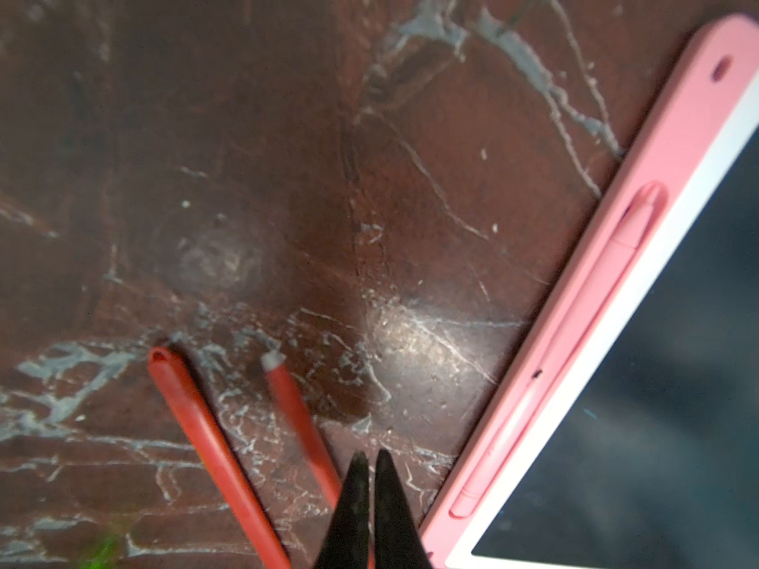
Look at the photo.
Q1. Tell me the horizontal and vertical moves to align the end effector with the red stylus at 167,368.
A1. 2.2 inches to the left, 1.1 inches up

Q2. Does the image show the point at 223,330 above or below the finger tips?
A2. above

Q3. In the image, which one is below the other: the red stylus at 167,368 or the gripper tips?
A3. the gripper tips

